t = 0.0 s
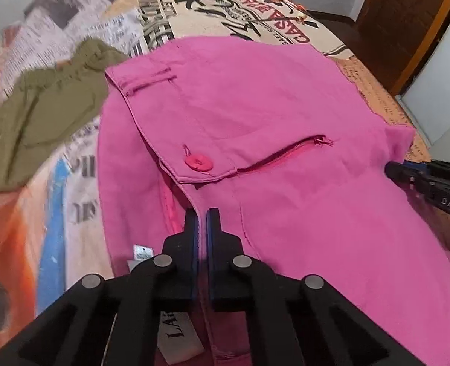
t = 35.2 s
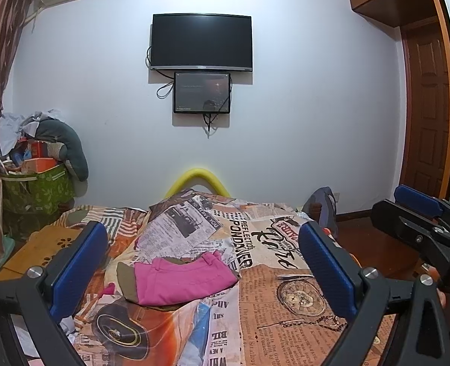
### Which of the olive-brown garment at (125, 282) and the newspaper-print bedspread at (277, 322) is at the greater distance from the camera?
The olive-brown garment, it's more distant.

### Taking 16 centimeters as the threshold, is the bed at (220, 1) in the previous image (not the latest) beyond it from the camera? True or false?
True

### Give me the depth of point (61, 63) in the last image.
I'd estimate 132.7 centimeters.

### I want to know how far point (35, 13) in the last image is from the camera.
110.7 centimeters or so.

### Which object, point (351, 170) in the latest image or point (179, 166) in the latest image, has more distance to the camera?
Point (351, 170) in the latest image.

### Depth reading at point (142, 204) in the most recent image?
It's about 174.4 centimeters away.

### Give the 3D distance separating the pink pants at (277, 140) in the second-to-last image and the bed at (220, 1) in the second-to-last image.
Roughly 39.6 centimeters in a straight line.

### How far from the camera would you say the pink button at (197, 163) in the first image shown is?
The camera is 14.2 centimeters from the pink button at (197, 163) in the first image shown.

